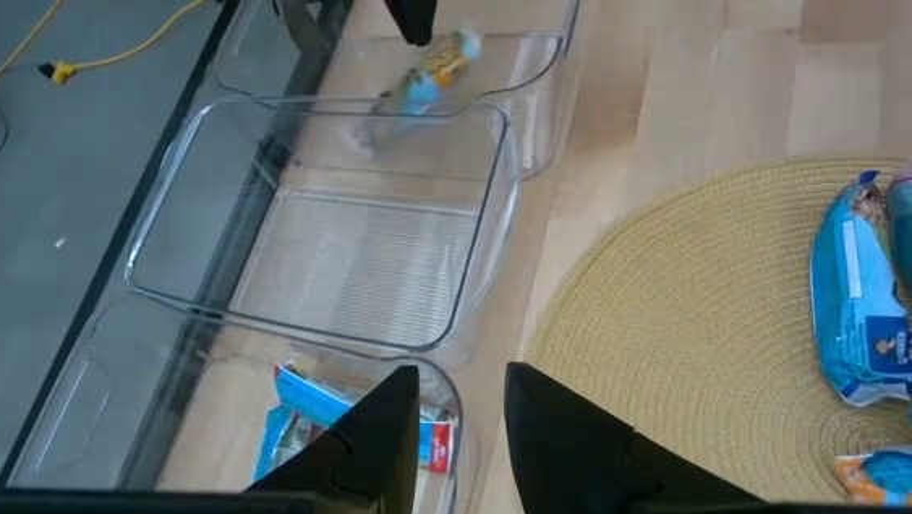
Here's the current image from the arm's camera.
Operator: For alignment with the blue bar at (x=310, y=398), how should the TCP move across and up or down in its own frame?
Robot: 6.9 cm left and 12.5 cm down
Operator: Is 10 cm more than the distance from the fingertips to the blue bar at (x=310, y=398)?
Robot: No
